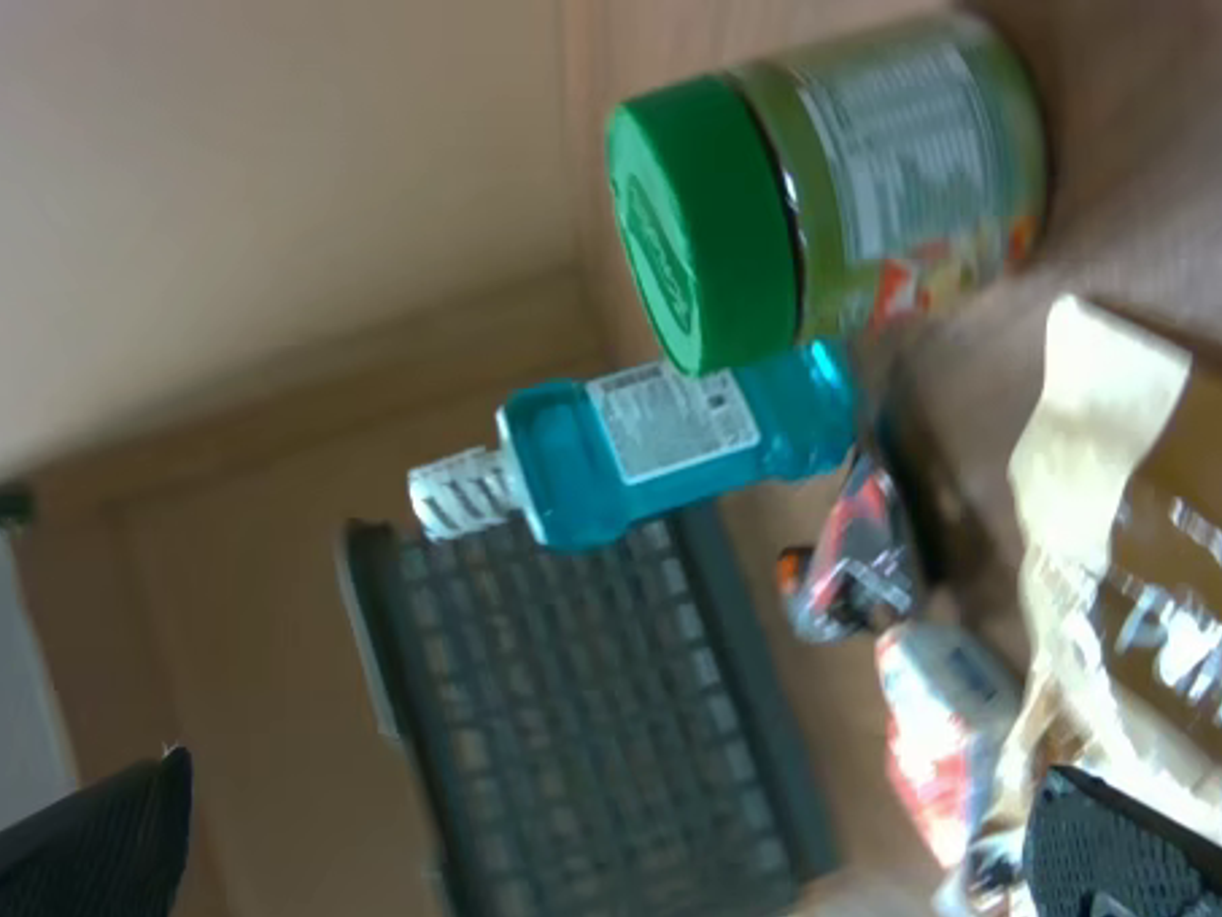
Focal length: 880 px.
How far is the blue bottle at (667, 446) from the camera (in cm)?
34.1
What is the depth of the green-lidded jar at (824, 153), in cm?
18.5
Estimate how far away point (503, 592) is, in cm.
65.8
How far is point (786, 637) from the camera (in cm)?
60.2
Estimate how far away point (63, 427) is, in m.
1.04
